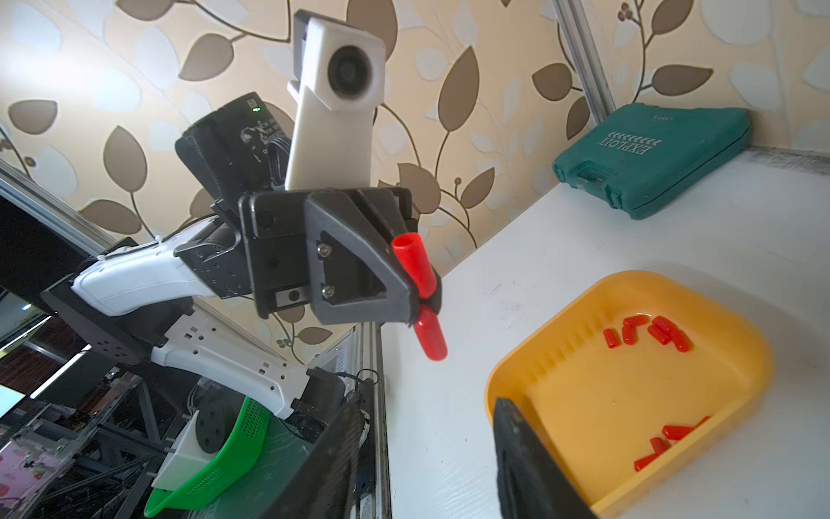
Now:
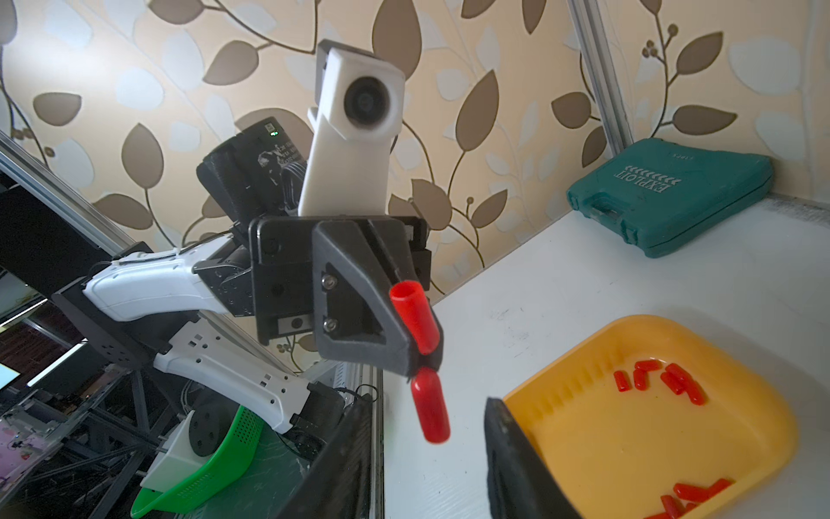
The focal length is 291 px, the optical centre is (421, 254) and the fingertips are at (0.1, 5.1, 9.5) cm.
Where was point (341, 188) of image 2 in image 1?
[328, 160]
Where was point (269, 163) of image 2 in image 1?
[252, 140]
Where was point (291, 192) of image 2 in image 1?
[277, 167]
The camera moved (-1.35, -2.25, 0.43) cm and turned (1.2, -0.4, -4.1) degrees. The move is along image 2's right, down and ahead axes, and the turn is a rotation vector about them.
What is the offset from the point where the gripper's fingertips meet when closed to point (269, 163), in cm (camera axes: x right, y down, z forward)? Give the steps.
In image 1: (252, 140)
Lens distortion: small
Without the rotation = (252, 140) rotated by (-1.2, 0.4, 4.1) degrees = (264, 136)
Disparity in y = 136 - 163 = -27 px
Pixels from centre = 136 - 254 = -118 px
Depth = (focal length * move down - pixels from centre * move ahead) / disparity = (291 * (-2.25) - (-118) * 0.43) / (-27) = (-654.75 - (-50.74)) / (-27) = -604.01 / (-27) = 22.4 cm
Right of the camera ~ -11.7 cm
Down from the camera ~ -6.5 cm
From the fingertips = (right, down, depth) - fingertips = (-11.7, -6.5, 22.4) - (0.1, 5.1, 9.5) = (-11.8, -11.6, 12.9) cm
Is that point where the fingertips would close? no
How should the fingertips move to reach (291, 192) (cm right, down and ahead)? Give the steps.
In image 1: (277, 167)
Lens distortion: small
Without the rotation = (277, 167) rotated by (-1.2, 0.4, 4.1) degrees = (287, 164)
Disparity in y = 164 - 192 = -28 px
Pixels from centre = 164 - 254 = -90 px
Depth = (focal length * move down - pixels from centre * move ahead) / disparity = (291 * (-2.25) - (-90) * 0.43) / (-28) = (-654.75 - (-38.7)) / (-28) = -616.05 / (-28) = 22.0 cm
Right of the camera ~ -9.9 cm
Down from the camera ~ -4.4 cm
From the fingertips = (right, down, depth) - fingertips = (-9.9, -4.4, 22.0) - (0.1, 5.1, 9.5) = (-10.0, -9.5, 12.5) cm
Is that point where the fingertips would close? no
